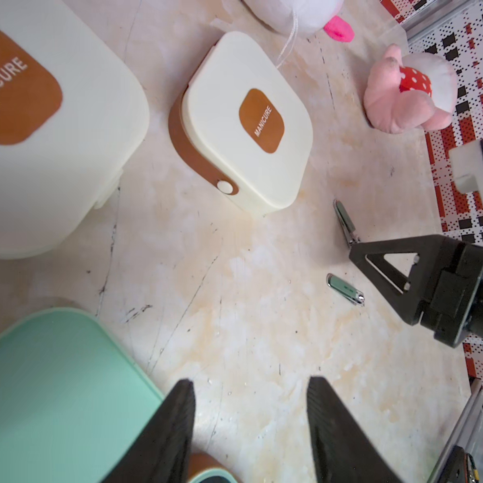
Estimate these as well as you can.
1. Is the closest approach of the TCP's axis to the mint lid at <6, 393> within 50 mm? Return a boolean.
False
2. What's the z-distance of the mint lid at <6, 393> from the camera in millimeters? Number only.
110
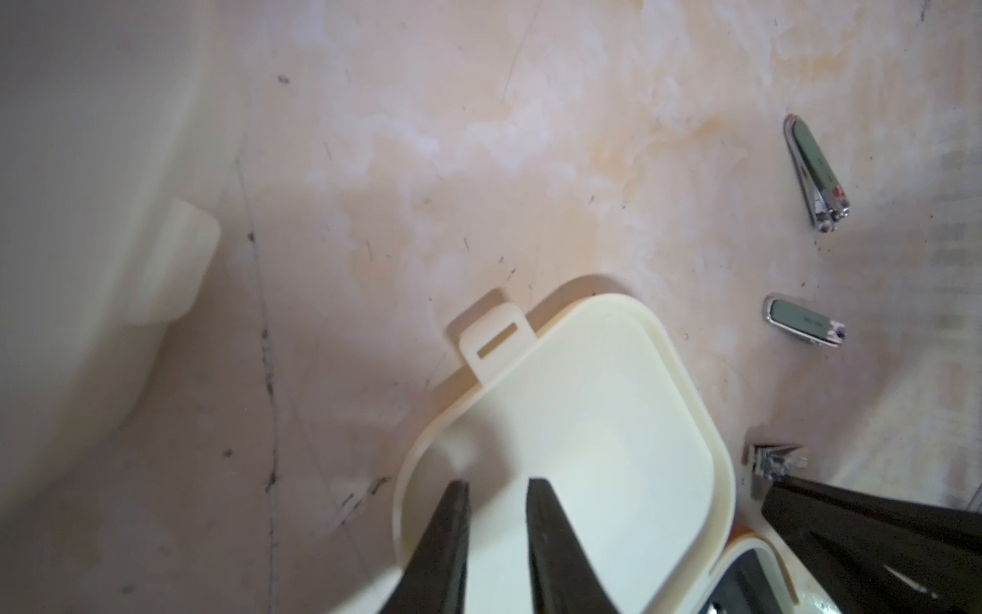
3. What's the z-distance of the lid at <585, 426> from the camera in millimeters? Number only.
114
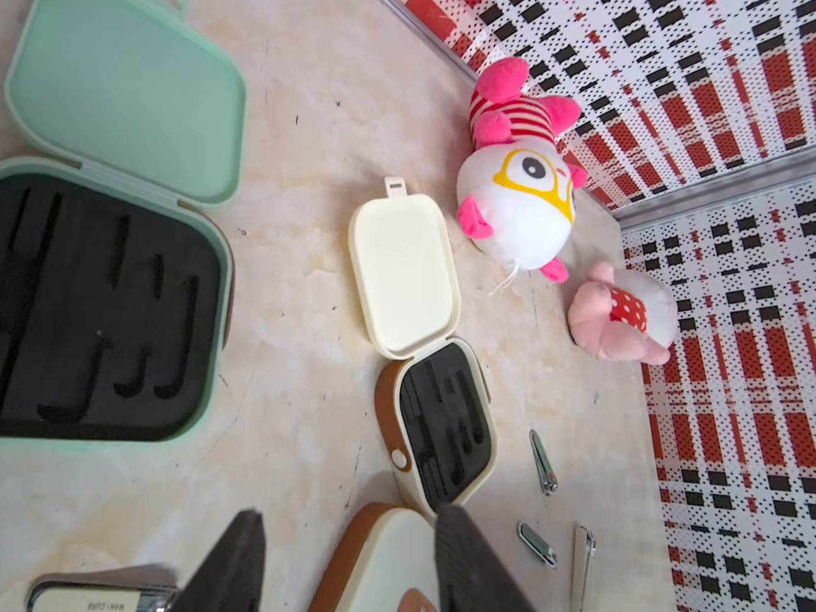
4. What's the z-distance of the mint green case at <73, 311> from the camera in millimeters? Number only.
173
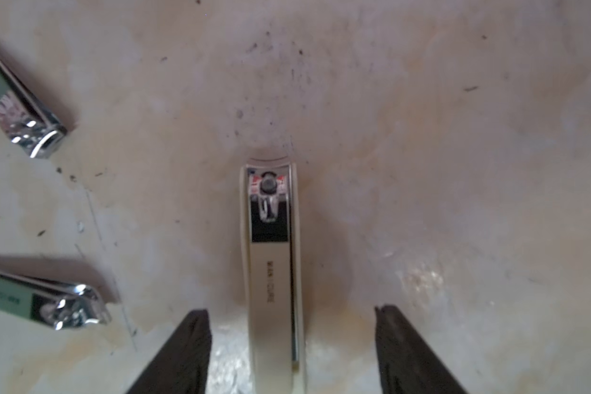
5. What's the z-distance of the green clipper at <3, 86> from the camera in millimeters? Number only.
112
